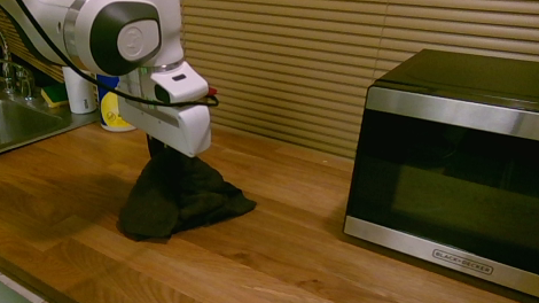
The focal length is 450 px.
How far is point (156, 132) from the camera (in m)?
0.70
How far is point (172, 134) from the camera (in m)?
0.67
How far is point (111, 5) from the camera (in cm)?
51.5
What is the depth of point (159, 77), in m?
0.62
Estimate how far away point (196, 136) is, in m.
0.64
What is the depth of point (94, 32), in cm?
51.3
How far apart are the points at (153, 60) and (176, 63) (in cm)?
3.5
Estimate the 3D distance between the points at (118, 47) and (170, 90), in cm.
10.0
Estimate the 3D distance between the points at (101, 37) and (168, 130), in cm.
18.5
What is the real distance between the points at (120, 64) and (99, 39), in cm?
3.9
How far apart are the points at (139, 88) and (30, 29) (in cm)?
15.5
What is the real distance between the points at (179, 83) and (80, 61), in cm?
13.4
